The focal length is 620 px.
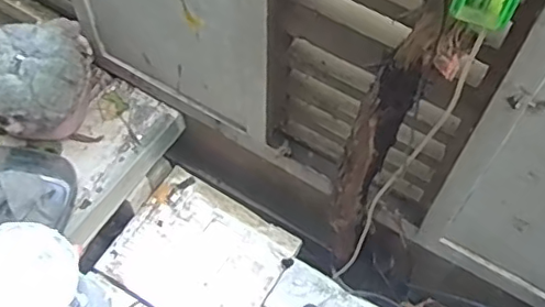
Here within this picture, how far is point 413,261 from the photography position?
1.451m

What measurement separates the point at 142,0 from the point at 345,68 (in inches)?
16.67

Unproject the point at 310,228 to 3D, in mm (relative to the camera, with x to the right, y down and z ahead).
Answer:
(99, 195, 1614)

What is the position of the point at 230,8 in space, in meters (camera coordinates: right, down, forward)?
(-0.072, -0.246, 1.062)

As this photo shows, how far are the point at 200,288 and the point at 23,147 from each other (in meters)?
0.499

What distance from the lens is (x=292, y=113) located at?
1275 millimetres

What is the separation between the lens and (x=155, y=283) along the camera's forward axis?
1.399m

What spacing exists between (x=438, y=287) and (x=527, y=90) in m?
0.742

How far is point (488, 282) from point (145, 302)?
74.7 cm

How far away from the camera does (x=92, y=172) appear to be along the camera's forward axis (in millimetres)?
1354

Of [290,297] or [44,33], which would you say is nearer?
[44,33]

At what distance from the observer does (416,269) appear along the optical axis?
4.764 ft

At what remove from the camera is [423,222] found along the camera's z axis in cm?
122.5

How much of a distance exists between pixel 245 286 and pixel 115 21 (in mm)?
647

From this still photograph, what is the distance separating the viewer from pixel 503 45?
0.805m

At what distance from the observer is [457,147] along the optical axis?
3.355 ft

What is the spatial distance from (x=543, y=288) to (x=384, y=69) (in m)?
0.608

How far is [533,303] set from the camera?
123.1cm

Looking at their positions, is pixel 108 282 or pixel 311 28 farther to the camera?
pixel 108 282

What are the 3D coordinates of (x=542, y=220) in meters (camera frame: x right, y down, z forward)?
(0.452, 0.112, 1.031)

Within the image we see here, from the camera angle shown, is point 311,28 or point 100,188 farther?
point 100,188

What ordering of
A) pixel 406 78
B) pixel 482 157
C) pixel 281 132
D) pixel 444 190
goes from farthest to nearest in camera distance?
pixel 281 132
pixel 444 190
pixel 482 157
pixel 406 78

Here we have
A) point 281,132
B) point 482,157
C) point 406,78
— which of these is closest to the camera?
point 406,78
